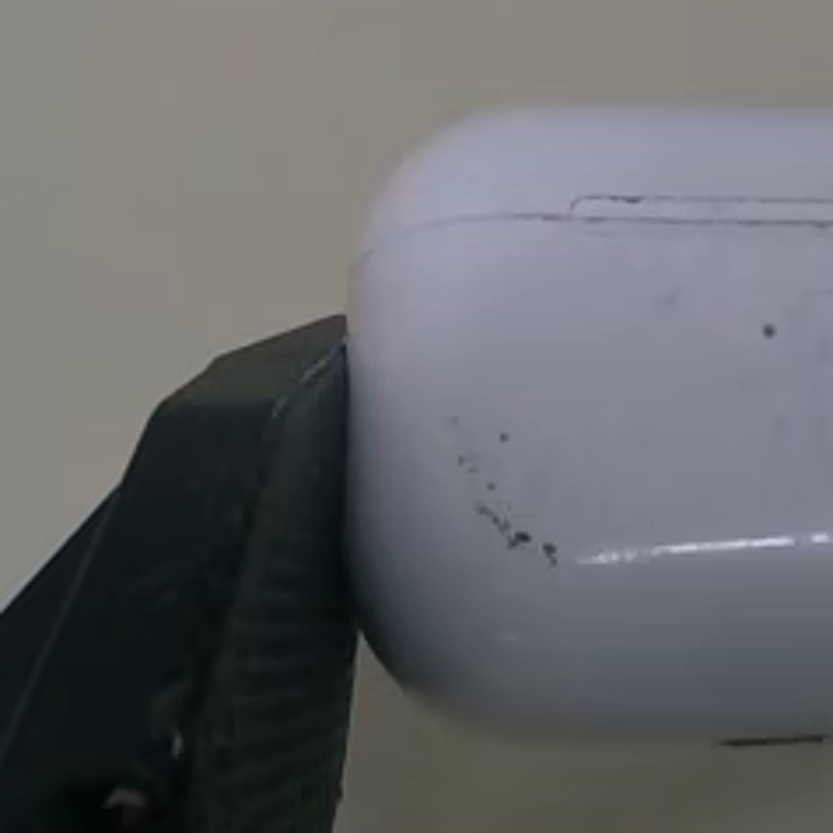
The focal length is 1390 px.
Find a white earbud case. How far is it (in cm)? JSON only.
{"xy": [740, 432], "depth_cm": 8.2}
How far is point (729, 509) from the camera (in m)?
0.080
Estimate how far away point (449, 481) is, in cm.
8.1
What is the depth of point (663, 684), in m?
0.080
